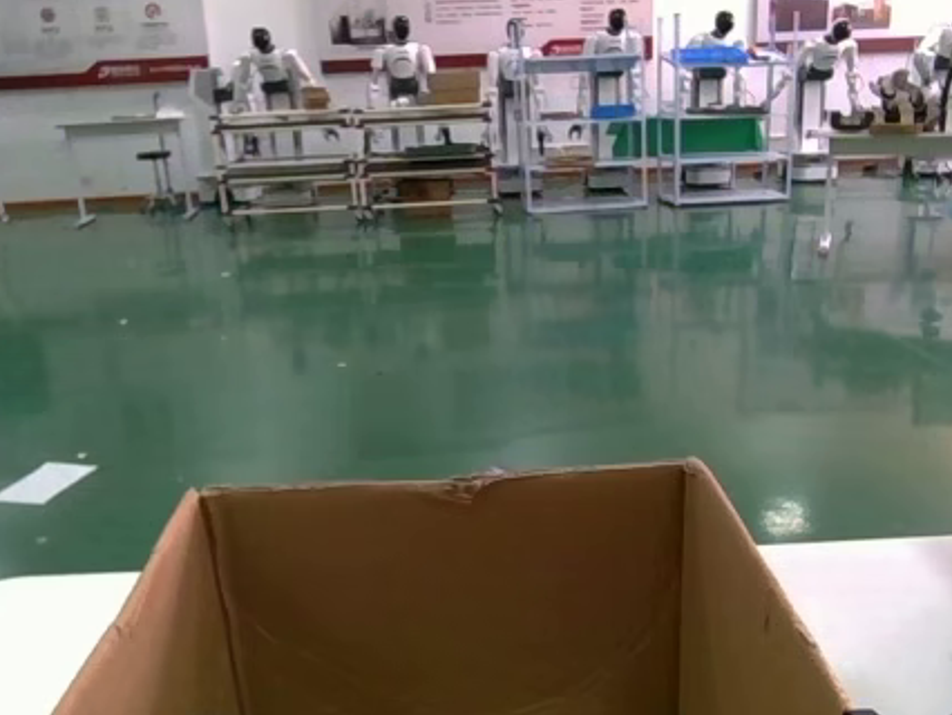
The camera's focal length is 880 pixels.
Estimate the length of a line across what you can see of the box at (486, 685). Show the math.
Real size ≈ 24.5 cm
Endpoints: (72, 685), (836, 685)
Apparent size = 836 - 72 = 764 px
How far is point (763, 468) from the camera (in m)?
2.489
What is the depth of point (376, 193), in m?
6.263
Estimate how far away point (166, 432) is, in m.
2.898
